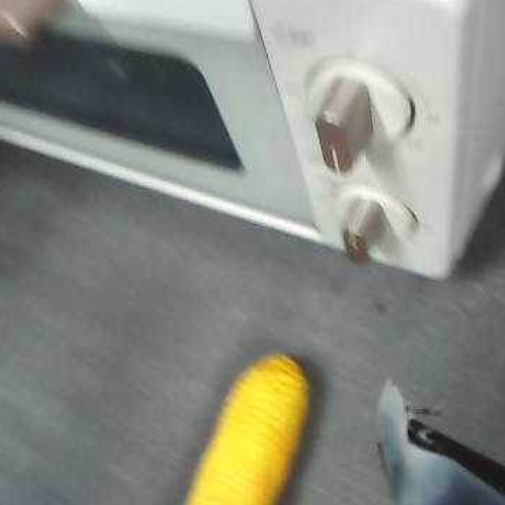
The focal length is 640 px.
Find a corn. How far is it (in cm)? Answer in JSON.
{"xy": [244, 480], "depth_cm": 30.4}
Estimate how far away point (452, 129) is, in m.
0.201
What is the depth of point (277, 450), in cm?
30.8
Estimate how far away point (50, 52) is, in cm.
29.3
